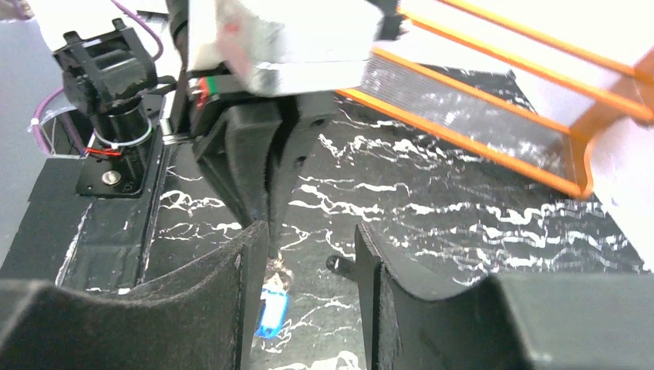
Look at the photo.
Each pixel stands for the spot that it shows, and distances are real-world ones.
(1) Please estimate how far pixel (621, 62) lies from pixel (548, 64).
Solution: Roughly 101 mm in a straight line.
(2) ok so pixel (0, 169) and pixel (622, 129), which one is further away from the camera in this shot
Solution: pixel (622, 129)
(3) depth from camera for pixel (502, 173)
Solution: Approximately 565 mm.
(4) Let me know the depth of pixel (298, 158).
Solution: That's 186 mm.
